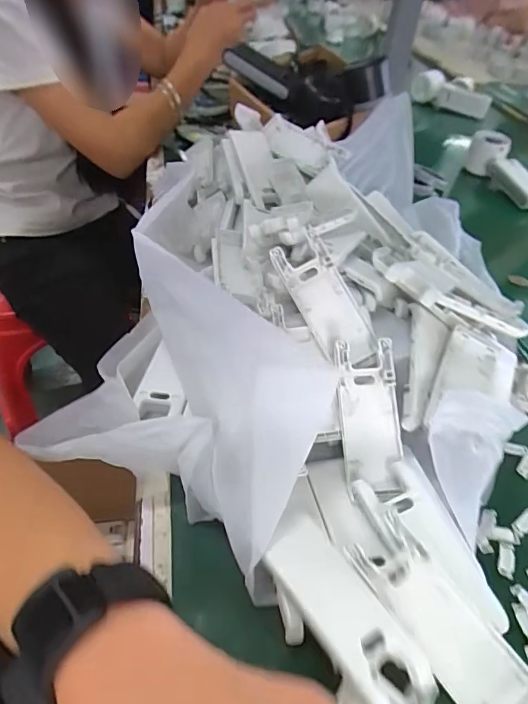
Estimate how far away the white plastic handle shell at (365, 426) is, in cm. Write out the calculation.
Edge pixels: (378, 340), (395, 492)
True size ≈ 10.2 cm
Apparent size = √((395 − 378)² + (492 − 340)²) = 153 px
Focal length ≈ 470 px
Distance = focal length × true size ÷ apparent size = 470 × 10.2 ÷ 153 = 31.3 cm
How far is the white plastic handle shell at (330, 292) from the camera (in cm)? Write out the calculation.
Edge pixels: (308, 238), (374, 353)
True size ≈ 9.6 cm
Apparent size = √((374 − 308)² + (353 − 238)²) = 133 px
Distance = focal length × true size ÷ apparent size = 470 × 9.6 ÷ 133 = 33.9 cm
